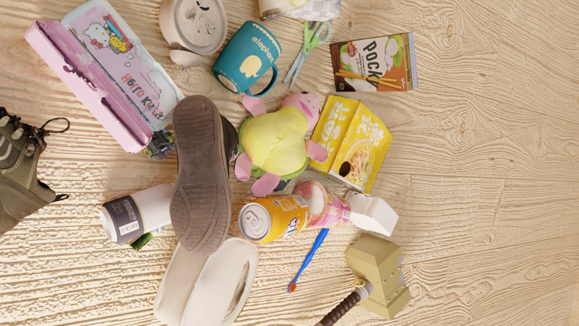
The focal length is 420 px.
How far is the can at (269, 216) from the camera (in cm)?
76.5
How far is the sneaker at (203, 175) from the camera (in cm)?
65.0
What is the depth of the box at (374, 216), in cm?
93.8
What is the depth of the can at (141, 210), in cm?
64.5
